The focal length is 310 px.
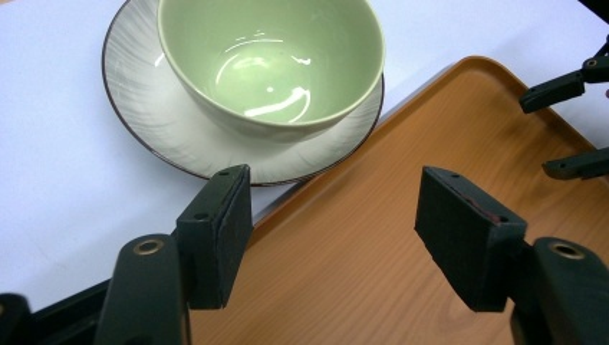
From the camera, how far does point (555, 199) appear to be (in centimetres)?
28.7

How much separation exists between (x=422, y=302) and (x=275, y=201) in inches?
5.24

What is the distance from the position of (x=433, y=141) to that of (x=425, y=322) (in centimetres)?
15.3

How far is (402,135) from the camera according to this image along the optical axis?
281 millimetres

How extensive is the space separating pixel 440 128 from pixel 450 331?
0.567 ft

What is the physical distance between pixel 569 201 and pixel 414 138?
16.0 cm

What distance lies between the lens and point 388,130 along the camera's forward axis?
276 millimetres

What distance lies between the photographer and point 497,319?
239 mm

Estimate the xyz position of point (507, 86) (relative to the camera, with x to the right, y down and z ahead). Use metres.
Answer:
(0.214, -0.091, 0.327)

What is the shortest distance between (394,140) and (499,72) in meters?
0.153

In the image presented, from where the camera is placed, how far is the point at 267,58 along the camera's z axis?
0.258m

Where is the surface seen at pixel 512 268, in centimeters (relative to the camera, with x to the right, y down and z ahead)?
(4.8, 2.2, 7.2)

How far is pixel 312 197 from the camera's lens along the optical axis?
0.244 metres

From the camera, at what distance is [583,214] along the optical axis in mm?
287

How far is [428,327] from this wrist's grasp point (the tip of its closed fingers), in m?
0.174

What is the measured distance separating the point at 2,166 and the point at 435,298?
29.5 cm

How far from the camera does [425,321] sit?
22.7 centimetres

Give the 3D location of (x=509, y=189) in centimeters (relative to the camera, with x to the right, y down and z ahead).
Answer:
(18.6, 1.5, 28.2)

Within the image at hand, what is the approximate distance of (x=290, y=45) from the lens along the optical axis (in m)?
0.258
